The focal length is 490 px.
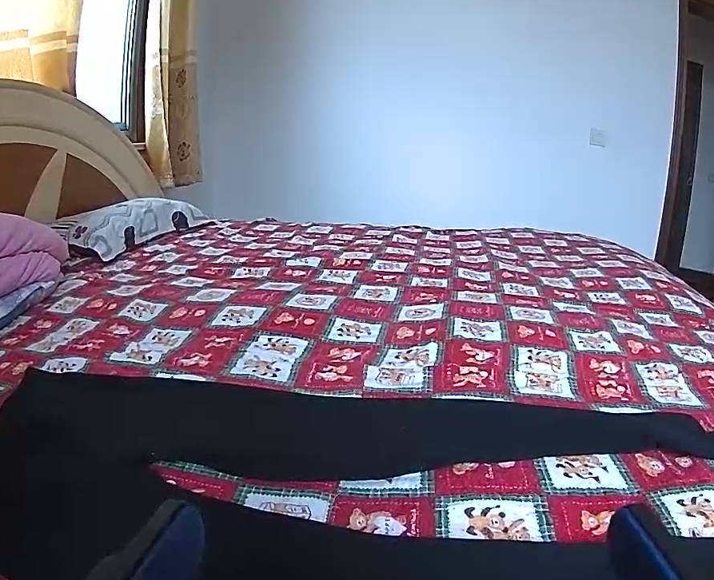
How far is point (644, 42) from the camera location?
208.9 cm

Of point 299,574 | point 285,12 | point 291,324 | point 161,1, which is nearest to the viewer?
point 299,574

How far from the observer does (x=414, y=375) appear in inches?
24.93

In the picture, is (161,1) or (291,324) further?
(161,1)

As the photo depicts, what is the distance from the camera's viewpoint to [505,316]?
812mm

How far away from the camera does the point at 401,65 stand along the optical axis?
2.353 m

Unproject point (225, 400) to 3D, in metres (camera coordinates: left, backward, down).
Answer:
(0.152, -0.536, 0.122)

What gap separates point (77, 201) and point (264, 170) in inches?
49.84

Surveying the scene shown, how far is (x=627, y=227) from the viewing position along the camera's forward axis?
7.916 ft

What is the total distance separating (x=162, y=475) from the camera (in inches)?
15.90

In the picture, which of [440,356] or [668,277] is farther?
[668,277]

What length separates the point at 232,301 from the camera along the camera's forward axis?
86.8 cm

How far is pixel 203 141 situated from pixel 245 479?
2.525m

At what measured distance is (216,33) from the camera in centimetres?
240.4

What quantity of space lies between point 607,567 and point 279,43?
8.778ft

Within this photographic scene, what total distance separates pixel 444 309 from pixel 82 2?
5.167ft

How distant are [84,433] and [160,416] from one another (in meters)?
0.089

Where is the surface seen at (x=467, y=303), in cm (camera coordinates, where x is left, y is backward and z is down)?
(-20.1, -88.2, 2.4)

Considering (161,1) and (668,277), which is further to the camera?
(161,1)

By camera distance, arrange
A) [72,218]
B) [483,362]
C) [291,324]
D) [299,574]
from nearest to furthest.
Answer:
[299,574] < [483,362] < [291,324] < [72,218]

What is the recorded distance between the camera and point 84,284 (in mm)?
984

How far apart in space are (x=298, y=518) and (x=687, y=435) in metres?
0.424

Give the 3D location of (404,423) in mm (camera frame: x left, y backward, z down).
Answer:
(-51, -510, 142)
